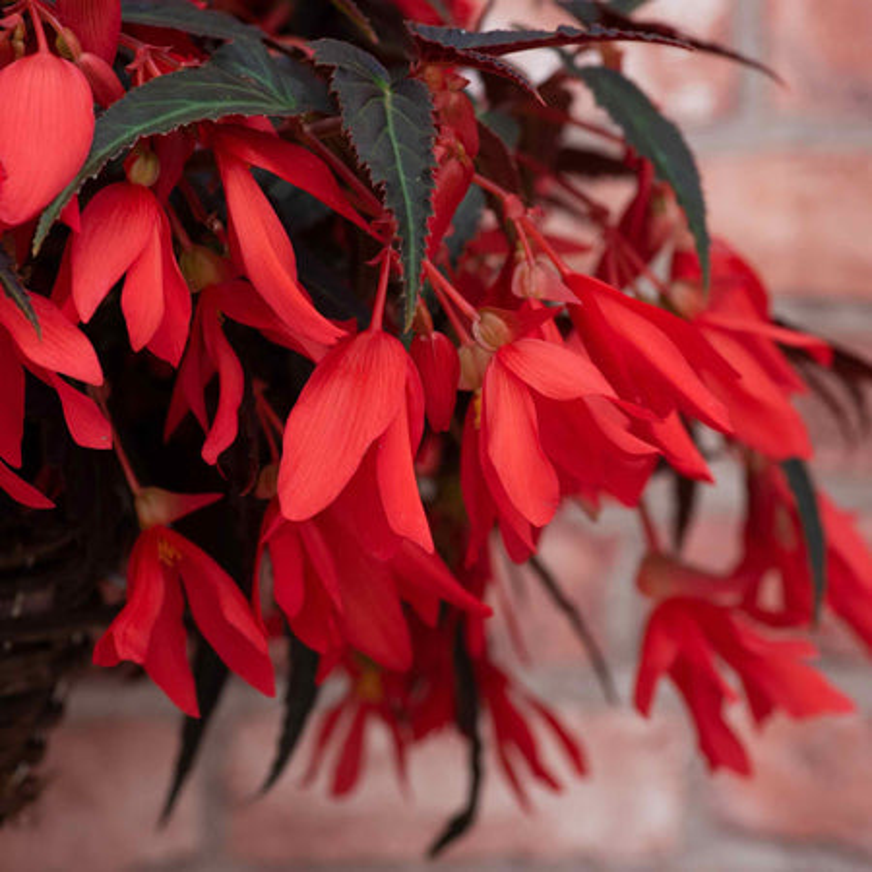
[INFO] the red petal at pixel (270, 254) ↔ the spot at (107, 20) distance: 7cm
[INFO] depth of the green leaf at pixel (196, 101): 42cm
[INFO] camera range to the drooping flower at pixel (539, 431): 44cm
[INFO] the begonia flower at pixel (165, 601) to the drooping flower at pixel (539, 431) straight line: 12cm
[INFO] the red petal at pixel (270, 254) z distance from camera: 42cm
